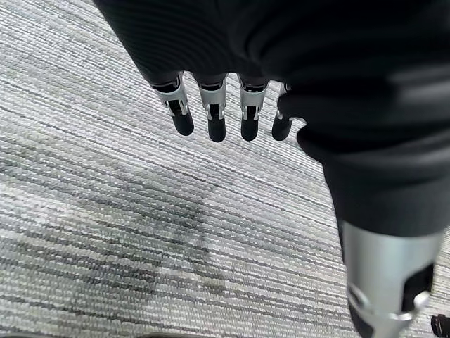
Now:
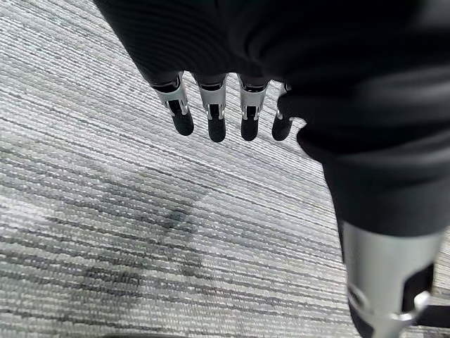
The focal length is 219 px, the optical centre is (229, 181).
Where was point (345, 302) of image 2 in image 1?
hidden
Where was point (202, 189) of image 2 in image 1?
[209, 186]
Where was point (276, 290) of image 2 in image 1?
[281, 291]
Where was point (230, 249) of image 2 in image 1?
[236, 248]
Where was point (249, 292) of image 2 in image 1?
[256, 293]
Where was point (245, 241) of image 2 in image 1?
[251, 240]
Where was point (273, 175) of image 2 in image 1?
[279, 175]
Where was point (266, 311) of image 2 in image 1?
[272, 310]
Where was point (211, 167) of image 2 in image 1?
[218, 165]
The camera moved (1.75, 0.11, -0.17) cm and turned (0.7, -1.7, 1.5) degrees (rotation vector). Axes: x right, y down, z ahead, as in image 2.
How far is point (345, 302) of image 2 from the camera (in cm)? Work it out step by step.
Match in image 1: hidden, so can't triangulate
Estimated depth ~ 29.9 cm
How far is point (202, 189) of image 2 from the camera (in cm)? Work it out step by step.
Match in image 1: (209, 186)
Lens distortion: small
Without the rotation = (209, 186) rotated by (-0.7, 1.7, -1.5) degrees = (216, 189)
Parallax in x = 216 - 202 = 14 px
Pixels from centre = 216 - 229 = -13 px
Depth = (focal length * move right - pixels from centre * move ahead) / parallax = (219 * 1.75 - (-13) * (-0.17)) / 14 = (383.25 - 2.21) / 14 = 381.04 / 14 = 27.2 cm
